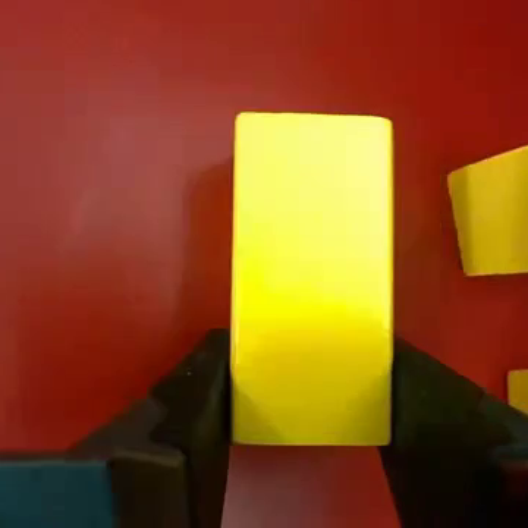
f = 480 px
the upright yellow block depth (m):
0.088
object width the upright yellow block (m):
0.030
